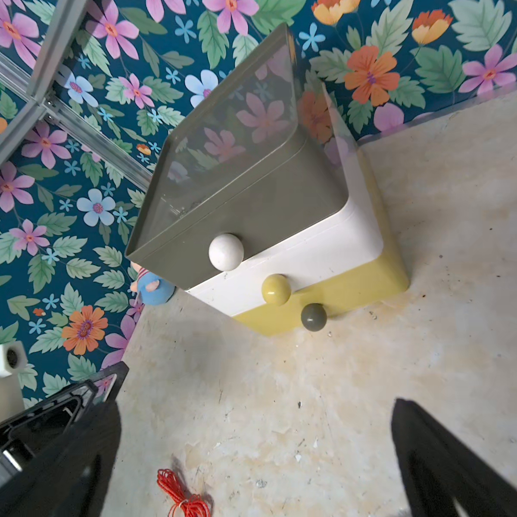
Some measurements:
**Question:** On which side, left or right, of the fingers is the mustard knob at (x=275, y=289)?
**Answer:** right

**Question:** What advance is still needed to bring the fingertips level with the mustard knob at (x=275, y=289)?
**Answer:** about 165 mm

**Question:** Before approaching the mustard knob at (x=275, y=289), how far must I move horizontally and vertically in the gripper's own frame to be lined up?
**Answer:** right: 25 mm; down: 62 mm

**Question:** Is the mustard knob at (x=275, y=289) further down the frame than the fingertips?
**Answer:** no

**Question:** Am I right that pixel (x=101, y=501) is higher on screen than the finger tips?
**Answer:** no

